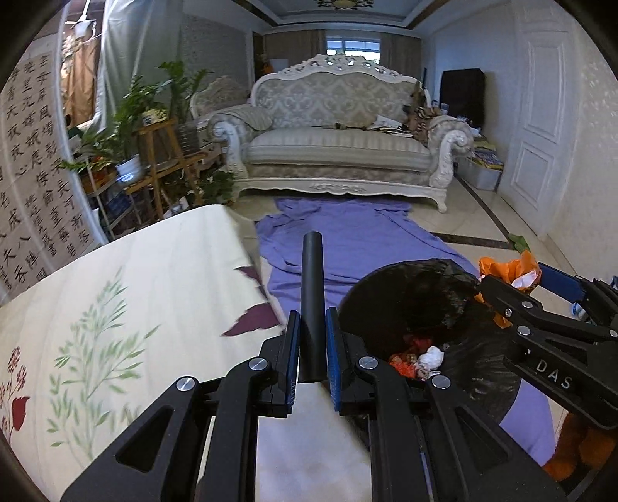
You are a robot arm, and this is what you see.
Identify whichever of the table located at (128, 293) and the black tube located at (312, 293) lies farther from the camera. The table is the farther one.
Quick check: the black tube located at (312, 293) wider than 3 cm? Nope
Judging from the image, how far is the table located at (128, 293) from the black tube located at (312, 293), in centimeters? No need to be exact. The distance is about 23 cm.
